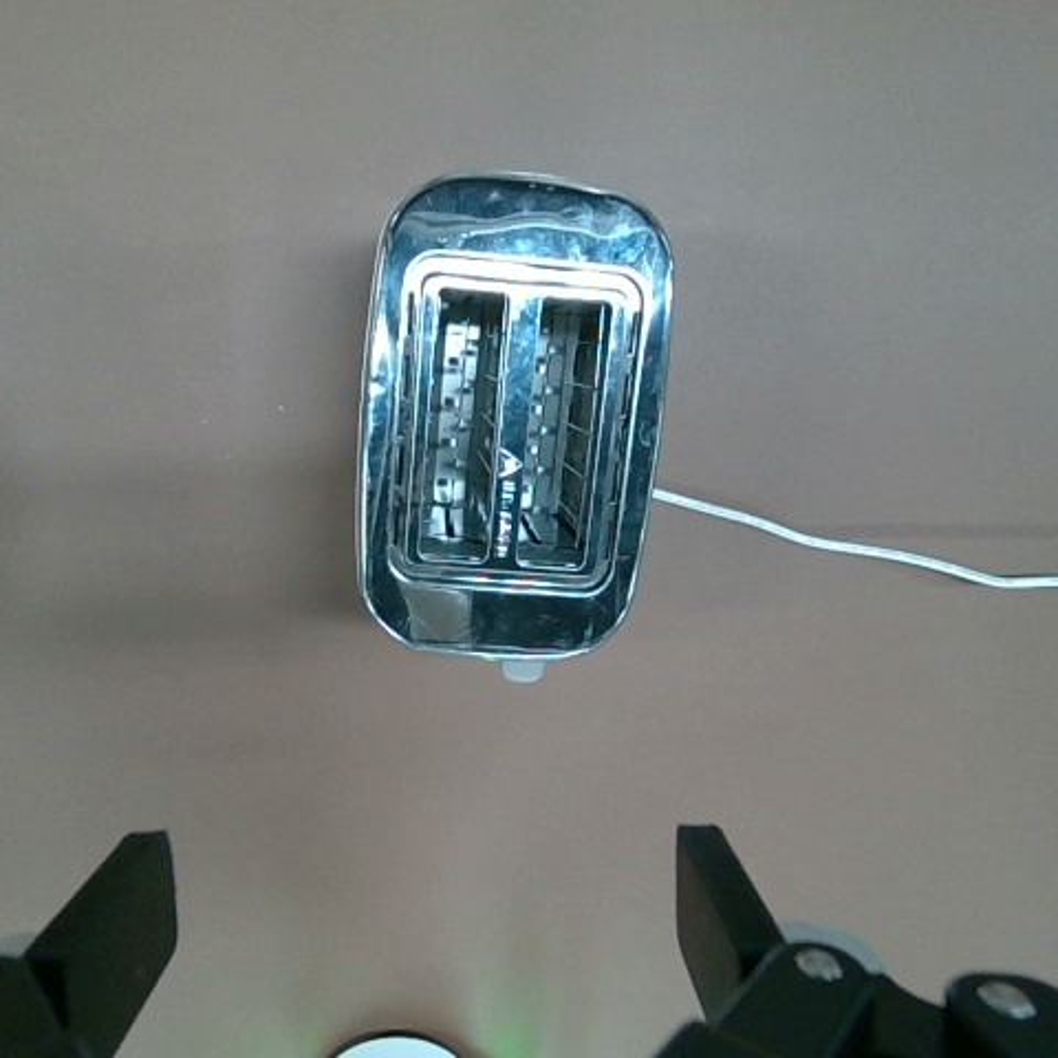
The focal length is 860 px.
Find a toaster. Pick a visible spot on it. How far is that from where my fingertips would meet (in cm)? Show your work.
Where the fingertips would meet: pixel (425, 842), depth: about 16.4 cm
Toaster: pixel (519, 441), depth: about 43.7 cm
Forward = object depth - fingertip depth = 43.7 - 16.4 = 27.3 cm
Right of the fingertips: about 3.0 cm
Down from the fingertips: about -10.6 cm
Total distance = sqrt(forward^2 + right^2 + down^2) = sqrt(27.3^2 + 3.0^2 + (-10.6)^2) = 29.4 cm
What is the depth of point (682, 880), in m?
0.149
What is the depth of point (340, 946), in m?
0.689
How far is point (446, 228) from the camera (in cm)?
41.0
